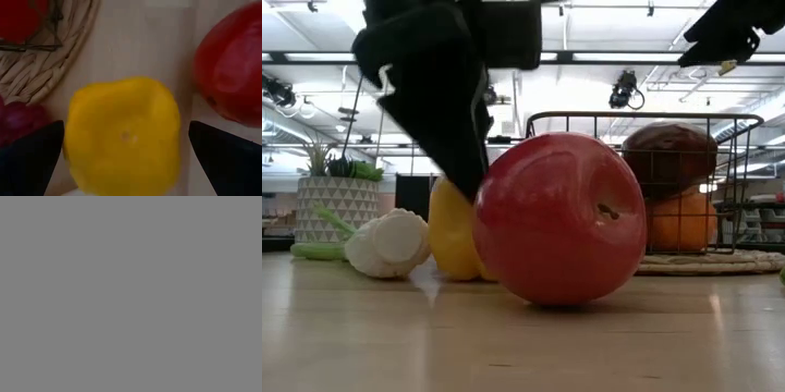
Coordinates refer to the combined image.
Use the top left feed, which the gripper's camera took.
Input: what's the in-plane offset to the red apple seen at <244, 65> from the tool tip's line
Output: In its own frame, the gripper should go toward the red apple seen at <244, 65> by 62 mm to the right and 40 mm up.
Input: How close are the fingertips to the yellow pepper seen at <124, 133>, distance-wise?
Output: The distance separating the yellow pepper seen at <124, 133> from the fingertips is 10 mm.
